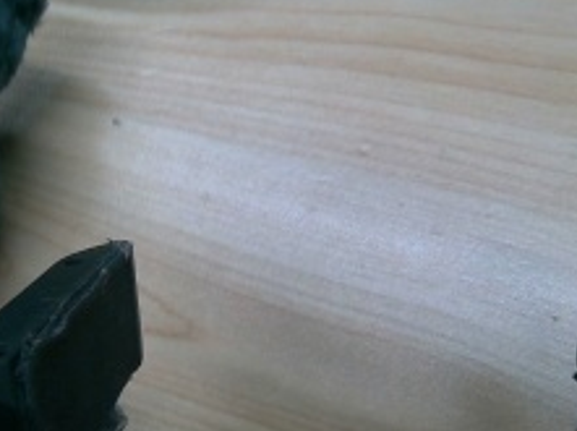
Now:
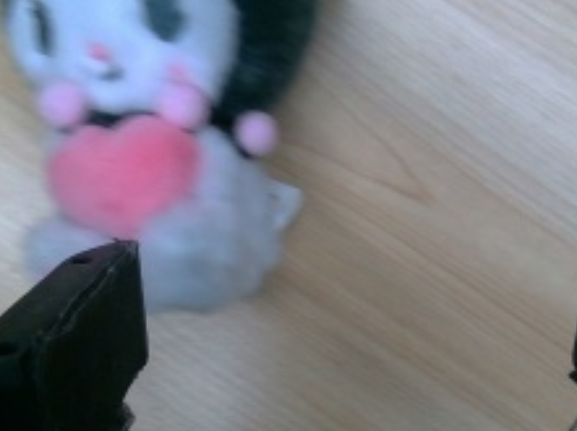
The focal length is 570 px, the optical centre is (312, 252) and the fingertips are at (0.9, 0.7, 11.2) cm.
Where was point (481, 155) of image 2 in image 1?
[249, 267]
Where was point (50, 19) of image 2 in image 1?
out of view
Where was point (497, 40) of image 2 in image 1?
[238, 150]
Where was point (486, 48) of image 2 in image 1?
[229, 159]
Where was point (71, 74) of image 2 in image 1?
out of view
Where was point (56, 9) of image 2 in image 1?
out of view
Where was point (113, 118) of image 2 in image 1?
out of view
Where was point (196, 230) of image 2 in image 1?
out of view
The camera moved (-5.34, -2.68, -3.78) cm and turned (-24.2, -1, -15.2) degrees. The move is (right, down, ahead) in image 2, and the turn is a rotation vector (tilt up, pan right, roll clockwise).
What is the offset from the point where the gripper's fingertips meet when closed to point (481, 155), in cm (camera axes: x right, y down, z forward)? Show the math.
Same point in image 1: (249, 267)
Lens distortion: small
Without the rotation = (249, 267) rotated by (24.2, 1, 15.2) degrees = (286, -1)
Parallax in x = 286 - 481 = -195 px
Pixels from centre = 286 - 312 = -26 px
Depth = (focal length * move right - pixels from centre * move ahead) / parallax = (570 * (-5.34) - (-26) * (-3.78)) / (-195) = (-3043.8 - 98.28) / (-195) = -3142.08 / (-195) = 16.1 cm
Right of the camera = (x - centre x) * depth / focal length = (481 - 312) * 16.1 / 570 = 4.8 cm
Down from the camera = (y - centre y) * depth / focal length = (155 - 252) * 16.1 / 570 = -2.7 cm
Offset = (right, down, depth) - fingertips = (4.8, -2.7, 16.1) - (0.9, 0.7, 11.2) = (3.9, -3.4, 4.9) cm
Between the fingers? no
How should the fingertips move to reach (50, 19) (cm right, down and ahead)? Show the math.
Same point in image 1: out of view, so can't triangulate
Depth ≈ 11.9 cm
Right of the camera = (x - centre x) * depth / focal length = (50 - 312) * 11.9 / 570 = -5.5 cm
Down from the camera = (y - centre y) * depth / focal length = (19 - 252) * 11.9 / 570 = -4.9 cm
Offset = (right, down, depth) - fingertips = (-5.5, -4.9, 11.9) - (0.9, 0.7, 11.2) = (-6.4, -5.6, 0.7) cm
Between the fingers? no
